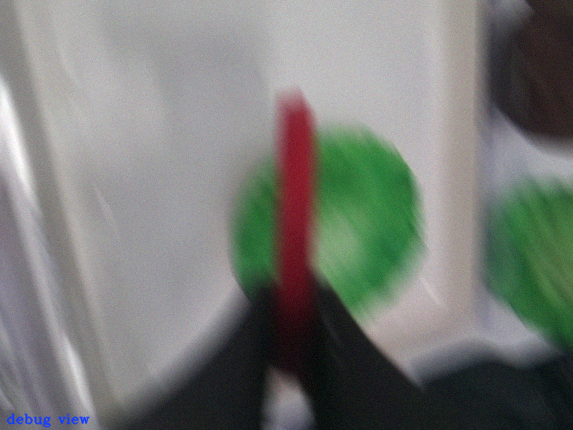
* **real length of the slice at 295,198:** 67 mm
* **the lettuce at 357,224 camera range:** 262 mm
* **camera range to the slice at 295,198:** 100 mm
